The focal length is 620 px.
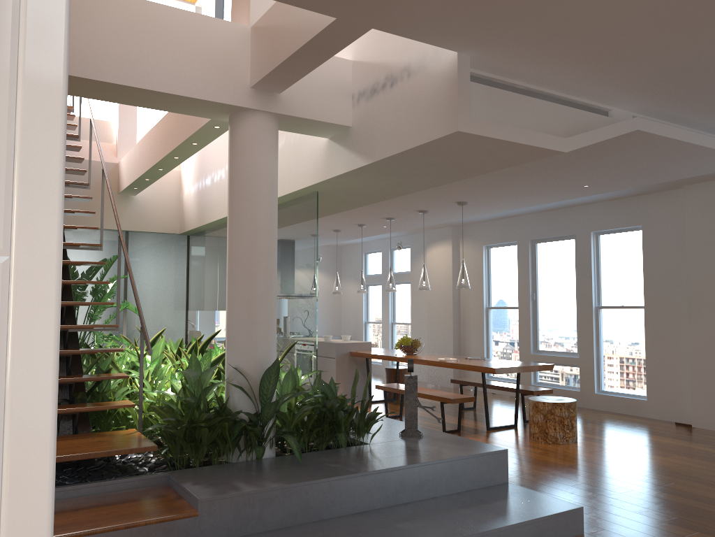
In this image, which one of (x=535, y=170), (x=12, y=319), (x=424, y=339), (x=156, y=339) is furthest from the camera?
(x=424, y=339)

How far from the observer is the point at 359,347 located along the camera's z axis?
350 inches

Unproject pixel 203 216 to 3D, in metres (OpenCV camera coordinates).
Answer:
(-1.77, -0.60, 7.13)

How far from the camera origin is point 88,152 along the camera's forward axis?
7.51 meters

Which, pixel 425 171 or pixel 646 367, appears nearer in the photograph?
pixel 425 171

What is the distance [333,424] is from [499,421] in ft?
11.6

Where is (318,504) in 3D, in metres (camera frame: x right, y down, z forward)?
(-0.21, 1.28, 3.36)

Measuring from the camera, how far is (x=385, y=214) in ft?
26.2

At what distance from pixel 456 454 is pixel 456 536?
88 cm

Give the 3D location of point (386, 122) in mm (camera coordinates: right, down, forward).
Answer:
(186, -940, 3980)

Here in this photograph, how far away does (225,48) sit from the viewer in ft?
12.7

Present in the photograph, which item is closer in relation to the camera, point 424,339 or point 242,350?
point 242,350

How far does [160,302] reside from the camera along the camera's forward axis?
7.88 meters

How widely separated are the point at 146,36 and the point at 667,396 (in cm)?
672

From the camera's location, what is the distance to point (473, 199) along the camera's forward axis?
693 centimetres

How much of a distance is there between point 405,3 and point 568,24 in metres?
0.86

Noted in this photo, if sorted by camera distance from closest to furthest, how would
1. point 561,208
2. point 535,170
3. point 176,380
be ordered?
point 176,380, point 535,170, point 561,208

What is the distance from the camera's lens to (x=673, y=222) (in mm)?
7278

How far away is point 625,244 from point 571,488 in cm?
435

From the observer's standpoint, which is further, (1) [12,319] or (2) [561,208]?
(2) [561,208]

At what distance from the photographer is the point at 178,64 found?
3721 mm

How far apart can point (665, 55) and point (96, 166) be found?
6.33 metres

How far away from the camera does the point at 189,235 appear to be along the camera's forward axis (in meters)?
8.08
